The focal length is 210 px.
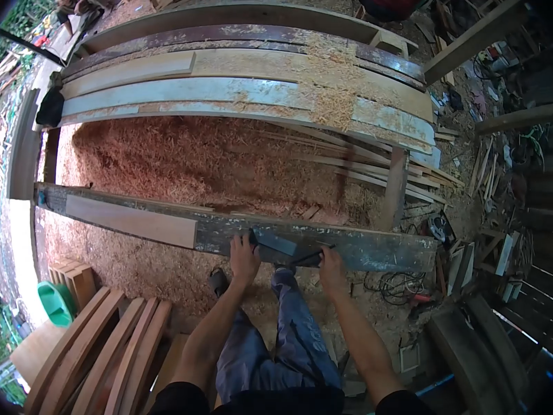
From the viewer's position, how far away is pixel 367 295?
1.235 metres

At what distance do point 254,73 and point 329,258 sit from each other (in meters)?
0.619

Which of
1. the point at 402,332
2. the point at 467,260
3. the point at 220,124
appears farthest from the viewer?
the point at 402,332

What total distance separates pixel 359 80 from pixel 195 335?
2.811 feet

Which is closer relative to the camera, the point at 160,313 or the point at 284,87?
the point at 284,87

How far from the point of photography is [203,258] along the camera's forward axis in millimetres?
1234

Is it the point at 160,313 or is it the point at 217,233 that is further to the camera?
the point at 160,313

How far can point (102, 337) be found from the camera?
776 millimetres

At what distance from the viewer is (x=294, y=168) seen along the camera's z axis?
101.2 cm

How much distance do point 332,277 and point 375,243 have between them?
0.801 ft

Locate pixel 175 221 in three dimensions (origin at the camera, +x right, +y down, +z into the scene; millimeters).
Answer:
(-309, 44, 601)

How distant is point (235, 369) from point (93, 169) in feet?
4.506

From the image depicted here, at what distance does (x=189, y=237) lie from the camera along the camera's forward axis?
60.0 centimetres

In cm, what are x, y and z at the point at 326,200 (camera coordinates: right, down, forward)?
(25.4, -3.4, 105.6)

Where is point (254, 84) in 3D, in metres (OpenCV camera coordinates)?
(-0.068, -0.398, 0.609)

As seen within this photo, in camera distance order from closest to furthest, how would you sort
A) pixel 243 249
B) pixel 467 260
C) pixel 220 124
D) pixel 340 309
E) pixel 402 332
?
pixel 340 309 < pixel 243 249 < pixel 220 124 < pixel 467 260 < pixel 402 332

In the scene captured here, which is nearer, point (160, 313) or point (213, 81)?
point (213, 81)

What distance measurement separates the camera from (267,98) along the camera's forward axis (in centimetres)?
61.3

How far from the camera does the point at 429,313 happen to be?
1223 mm

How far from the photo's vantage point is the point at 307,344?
19.63 inches

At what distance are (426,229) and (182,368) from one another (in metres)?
1.484

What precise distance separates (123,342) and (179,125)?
125.5cm

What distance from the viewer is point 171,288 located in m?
1.192
